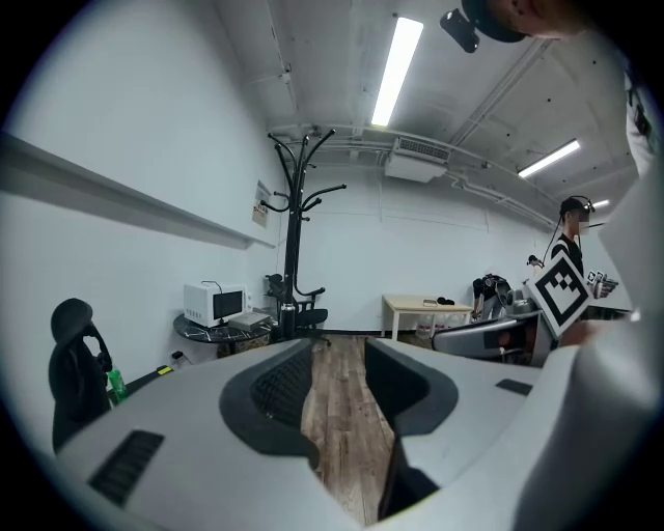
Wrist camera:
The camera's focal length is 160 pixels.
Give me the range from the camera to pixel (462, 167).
~2.07 m.
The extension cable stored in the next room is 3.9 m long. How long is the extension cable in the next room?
3.9 m
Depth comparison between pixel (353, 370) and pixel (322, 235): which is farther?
Pixel (322, 235).
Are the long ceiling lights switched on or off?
The long ceiling lights are switched on.
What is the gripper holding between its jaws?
The gripper isn't holding anything between its jaws.
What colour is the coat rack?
The coat rack is black.
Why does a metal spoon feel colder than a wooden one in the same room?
Metal conducts heat away from your hand faster than wood does.
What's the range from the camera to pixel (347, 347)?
~2.10 m.
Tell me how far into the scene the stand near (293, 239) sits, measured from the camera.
~0.58 m.
